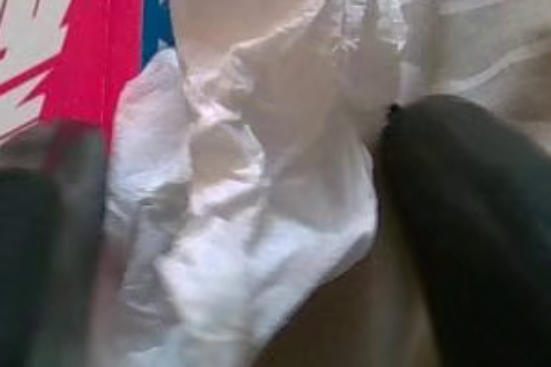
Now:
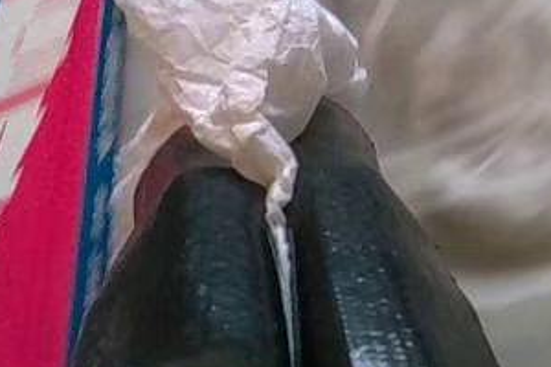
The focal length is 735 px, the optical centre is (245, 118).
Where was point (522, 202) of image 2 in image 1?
out of view
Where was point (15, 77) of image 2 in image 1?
out of view
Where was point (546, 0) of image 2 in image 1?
out of view
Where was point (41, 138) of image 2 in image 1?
out of view
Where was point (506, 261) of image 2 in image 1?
out of view
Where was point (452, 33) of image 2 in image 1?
out of view
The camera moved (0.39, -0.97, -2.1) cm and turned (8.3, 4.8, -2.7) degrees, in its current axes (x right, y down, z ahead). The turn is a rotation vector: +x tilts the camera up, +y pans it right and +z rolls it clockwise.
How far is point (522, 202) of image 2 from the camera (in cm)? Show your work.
In image 1: out of view, so can't triangulate
Depth: about 13.9 cm
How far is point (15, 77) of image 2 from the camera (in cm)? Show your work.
In image 1: out of view, so can't triangulate
Depth: about 14.6 cm
